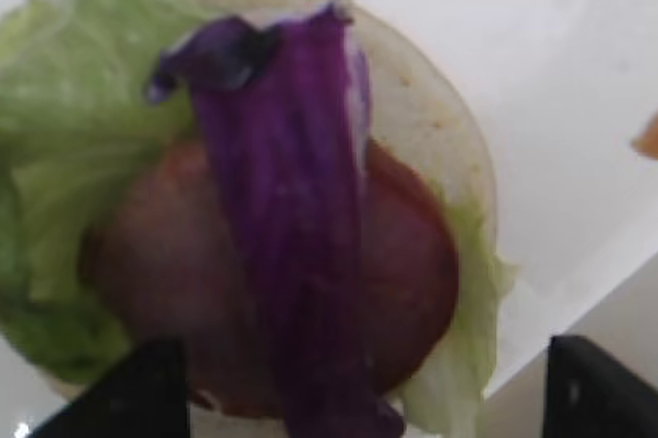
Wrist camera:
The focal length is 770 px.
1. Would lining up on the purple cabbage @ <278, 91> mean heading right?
no
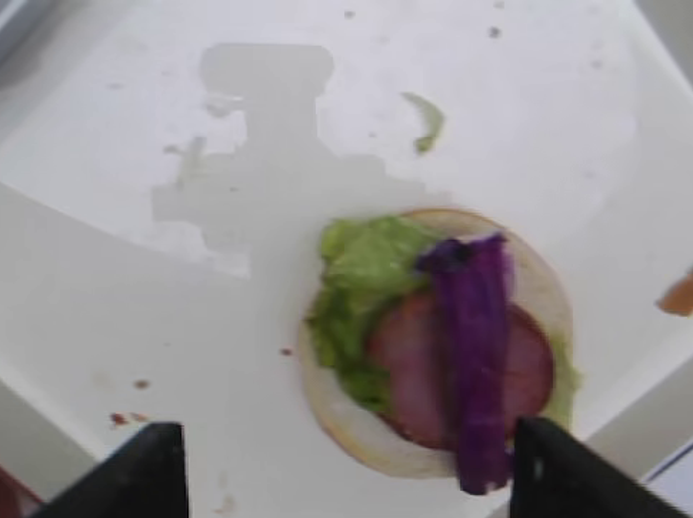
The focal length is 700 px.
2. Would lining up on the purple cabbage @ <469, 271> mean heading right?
yes
